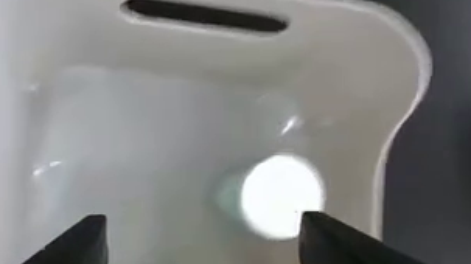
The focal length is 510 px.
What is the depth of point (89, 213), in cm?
21.4
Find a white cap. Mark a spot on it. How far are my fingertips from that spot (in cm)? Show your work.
Where the fingertips would meet: pixel (216, 242), depth ≈ 10.9 cm
White cap: pixel (282, 193), depth ≈ 16.2 cm
Forward = object depth − fingertip depth = 16.2 − 10.9 = 5.3 cm
Right of the fingertips ≈ 2.6 cm
Down from the fingertips ≈ -0.7 cm
Distance = √(forward² + right² + down²) = √(5.3² + 2.6² + (-0.7)²) = 5.9 cm
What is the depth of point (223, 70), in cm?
21.4
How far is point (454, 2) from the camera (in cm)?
25.1
